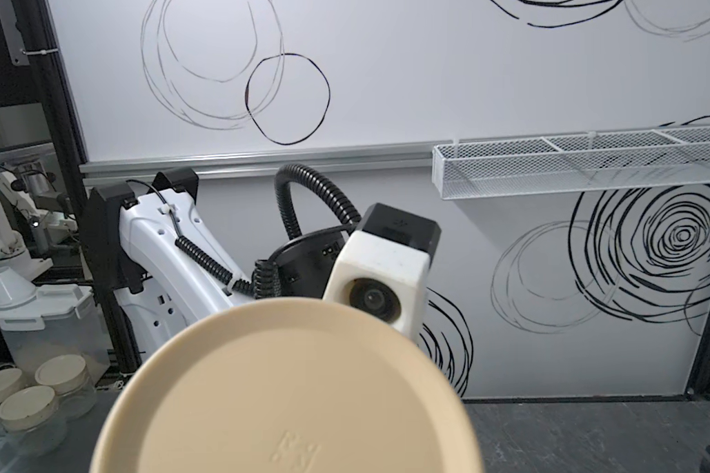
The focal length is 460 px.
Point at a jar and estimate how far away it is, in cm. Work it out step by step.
Location: (65, 373)
Edges: (51, 358), (92, 407)
Span in pixels = sqrt((92 - 51)^2 + (407 - 358)^2) = 64 px
True span: about 10.7 cm
Depth = focal length * true span / span in pixels = 460 * 10.7 / 64 = 76.9 cm
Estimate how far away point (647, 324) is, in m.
0.786
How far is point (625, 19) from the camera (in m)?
0.606
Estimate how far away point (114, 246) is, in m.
0.414
